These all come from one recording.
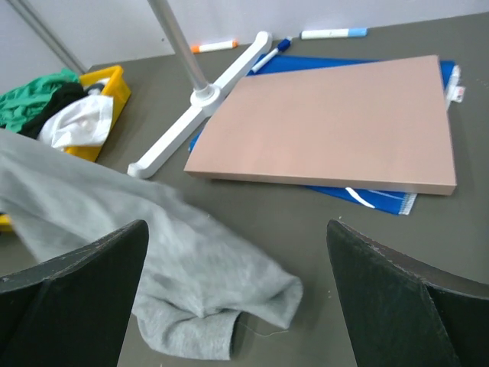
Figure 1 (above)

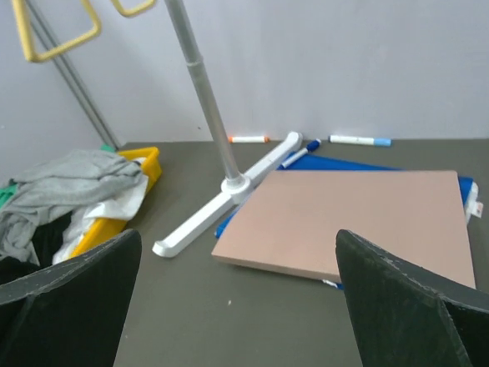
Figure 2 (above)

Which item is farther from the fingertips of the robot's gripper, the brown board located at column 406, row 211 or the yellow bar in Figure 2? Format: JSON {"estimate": "brown board"}
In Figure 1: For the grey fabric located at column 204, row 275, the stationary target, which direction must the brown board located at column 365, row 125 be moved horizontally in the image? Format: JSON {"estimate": "left"}
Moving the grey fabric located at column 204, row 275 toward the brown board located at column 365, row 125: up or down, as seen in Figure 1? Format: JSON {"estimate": "up"}
